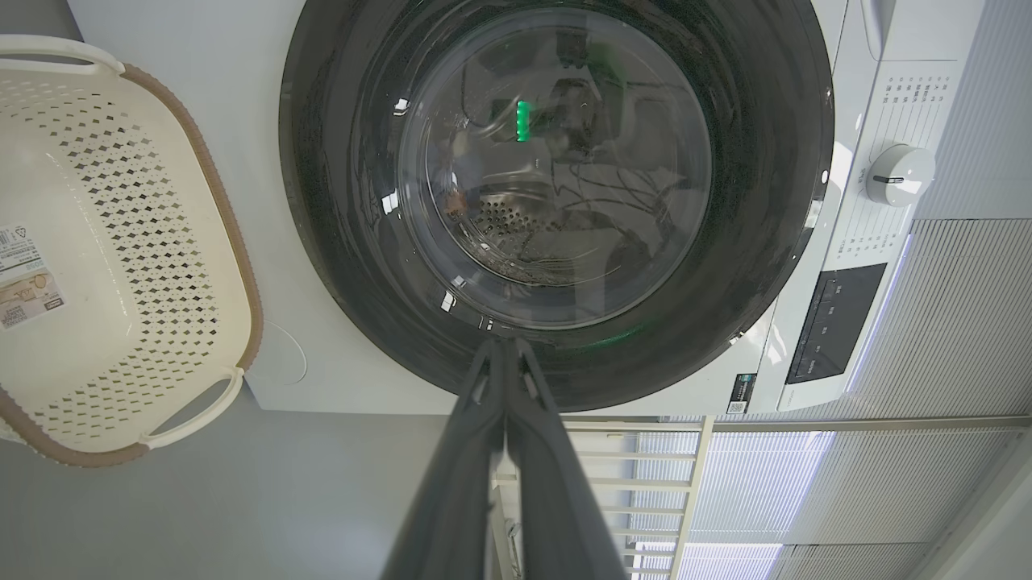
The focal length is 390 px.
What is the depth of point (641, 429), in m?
1.428
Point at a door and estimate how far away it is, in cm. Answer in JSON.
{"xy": [766, 200], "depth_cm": 30.7}
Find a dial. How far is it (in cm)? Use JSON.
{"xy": [898, 174], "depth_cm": 31.2}
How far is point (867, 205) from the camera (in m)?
0.342
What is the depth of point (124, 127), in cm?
33.2
